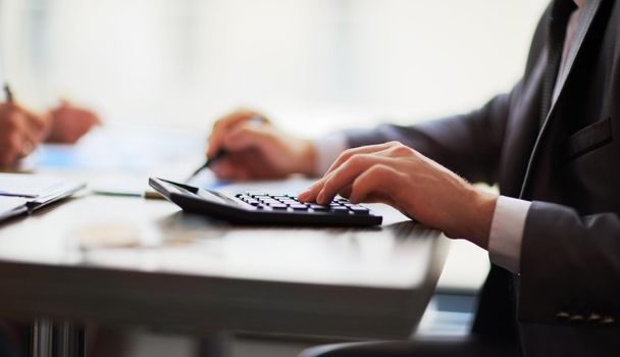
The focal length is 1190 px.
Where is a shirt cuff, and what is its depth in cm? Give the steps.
Position in the image: (508, 233)
Edges: (504, 267), (512, 198)
Size in pixels = sqrt((512 - 504)^2 + (267 - 198)^2) = 69 px
True size: about 5.4 cm
Depth = focal length * true size / size in pixels = 1190 * 5.4 / 69 = 93.1 cm
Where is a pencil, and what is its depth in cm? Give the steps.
Position in the image: (223, 151)
Edges: (187, 180), (261, 116)
Size in pixels = sqrt((261 - 187)^2 + (180 - 116)^2) = 98 px
True size: about 10.4 cm
Depth = focal length * true size / size in pixels = 1190 * 10.4 / 98 = 126.3 cm
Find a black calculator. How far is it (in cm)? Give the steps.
Position in the image: (263, 206)
Edges: (149, 184), (379, 220)
Size in pixels = sqrt((379 - 149)^2 + (220 - 184)^2) = 233 px
True size: about 18.1 cm
Depth = focal length * true size / size in pixels = 1190 * 18.1 / 233 = 92.4 cm
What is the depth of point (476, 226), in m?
0.94
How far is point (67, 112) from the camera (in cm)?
155.1
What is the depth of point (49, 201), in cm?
96.7
